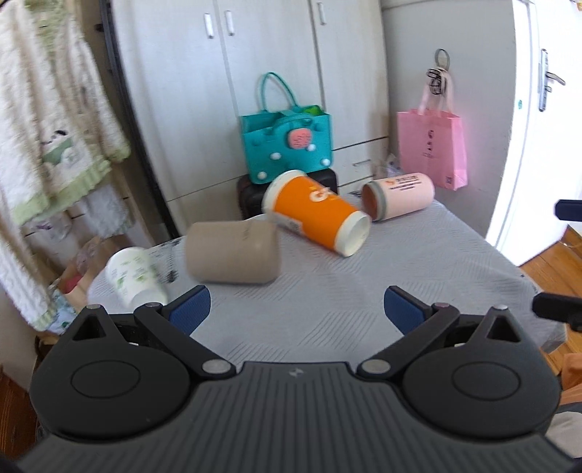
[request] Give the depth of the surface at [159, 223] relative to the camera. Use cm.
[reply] 123.8 centimetres
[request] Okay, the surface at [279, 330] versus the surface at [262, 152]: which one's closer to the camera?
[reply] the surface at [279, 330]
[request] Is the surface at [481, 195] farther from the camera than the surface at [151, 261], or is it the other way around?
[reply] the surface at [481, 195]
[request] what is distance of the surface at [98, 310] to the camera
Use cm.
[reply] 7.7 centimetres
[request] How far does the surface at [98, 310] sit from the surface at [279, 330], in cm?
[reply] 22.6 centimetres
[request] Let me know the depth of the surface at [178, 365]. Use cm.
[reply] 5.7 centimetres
